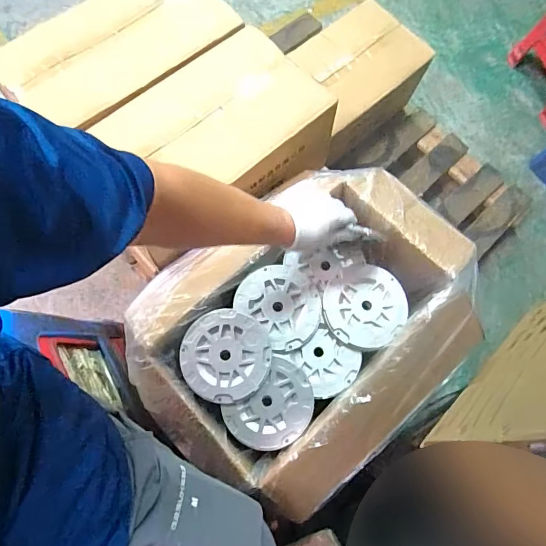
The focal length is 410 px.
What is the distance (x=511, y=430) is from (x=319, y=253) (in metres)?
0.732

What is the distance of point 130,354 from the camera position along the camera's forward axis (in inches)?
24.86

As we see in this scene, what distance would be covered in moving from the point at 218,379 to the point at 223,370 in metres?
0.015

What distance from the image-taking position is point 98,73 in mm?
756

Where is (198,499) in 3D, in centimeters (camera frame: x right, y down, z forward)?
(-8.2, 24.9, 45.4)

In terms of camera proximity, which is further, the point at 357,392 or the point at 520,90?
the point at 520,90

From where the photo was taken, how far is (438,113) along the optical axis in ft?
4.802

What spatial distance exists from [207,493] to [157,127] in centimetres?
58.2

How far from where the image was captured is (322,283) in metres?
0.680

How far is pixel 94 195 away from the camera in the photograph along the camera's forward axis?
0.281m

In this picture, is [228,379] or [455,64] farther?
[455,64]

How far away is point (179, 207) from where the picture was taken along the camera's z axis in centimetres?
40.9

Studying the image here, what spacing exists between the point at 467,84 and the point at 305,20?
61.7 cm

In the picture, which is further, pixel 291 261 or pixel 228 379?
pixel 291 261

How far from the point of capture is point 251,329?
0.634m

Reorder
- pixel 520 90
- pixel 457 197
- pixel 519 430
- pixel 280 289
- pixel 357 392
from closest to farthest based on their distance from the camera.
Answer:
pixel 357 392 → pixel 280 289 → pixel 519 430 → pixel 457 197 → pixel 520 90

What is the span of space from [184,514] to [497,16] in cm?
186.5

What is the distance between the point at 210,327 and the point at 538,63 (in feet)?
4.939

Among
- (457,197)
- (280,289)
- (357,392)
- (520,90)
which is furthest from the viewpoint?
(520,90)

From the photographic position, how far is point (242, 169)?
0.705 m

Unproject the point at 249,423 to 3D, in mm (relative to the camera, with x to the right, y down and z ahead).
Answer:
(-36, 227, 620)

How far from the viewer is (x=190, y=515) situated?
435 millimetres

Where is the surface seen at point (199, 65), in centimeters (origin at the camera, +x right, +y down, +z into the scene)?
(-13.8, -38.9, 77.3)
